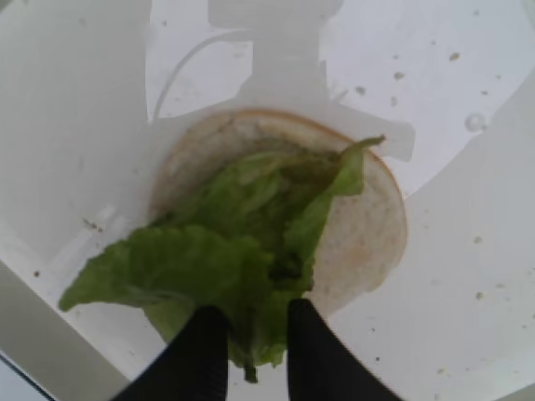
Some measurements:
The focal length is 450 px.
Is the lettuce @ (229, 252) less than 0.05m from the gripper's fingertips? (yes/no) Answer: Yes
